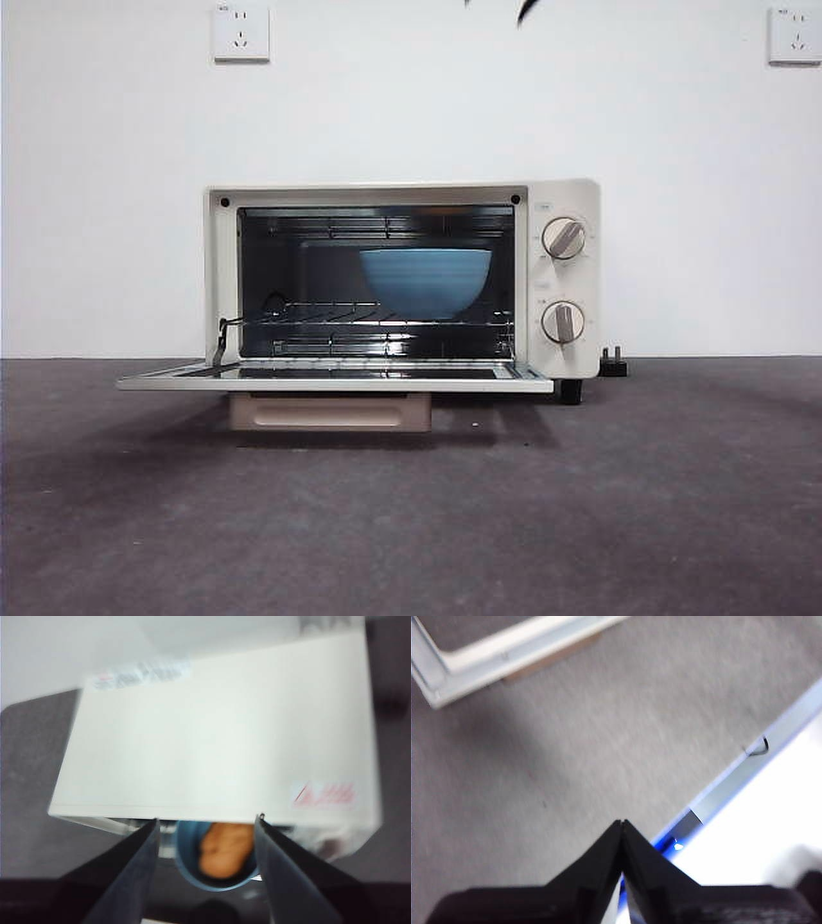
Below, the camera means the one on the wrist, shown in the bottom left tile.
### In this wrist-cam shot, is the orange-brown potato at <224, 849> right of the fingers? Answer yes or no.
yes

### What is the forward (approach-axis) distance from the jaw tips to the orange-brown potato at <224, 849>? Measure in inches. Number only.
6.3

